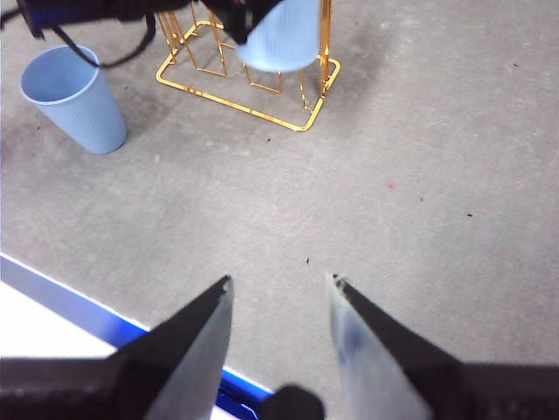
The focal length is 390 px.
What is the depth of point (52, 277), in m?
0.418
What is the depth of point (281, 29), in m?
0.342
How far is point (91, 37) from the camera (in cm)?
57.8
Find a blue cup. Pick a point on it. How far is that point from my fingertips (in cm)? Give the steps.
Where the fingertips would meet: pixel (286, 284), depth ~ 13.4 cm
Blue cup: pixel (65, 87), depth ~ 45.3 cm
Forward = object depth - fingertip depth = 45.3 - 13.4 = 31.9 cm
Right of the fingertips ~ -25.4 cm
Down from the fingertips ~ -16.5 cm
Distance = sqrt(forward**2 + right**2 + down**2) = sqrt(31.9**2 + (-25.4)**2 + (-16.5)**2) = 44.0 cm
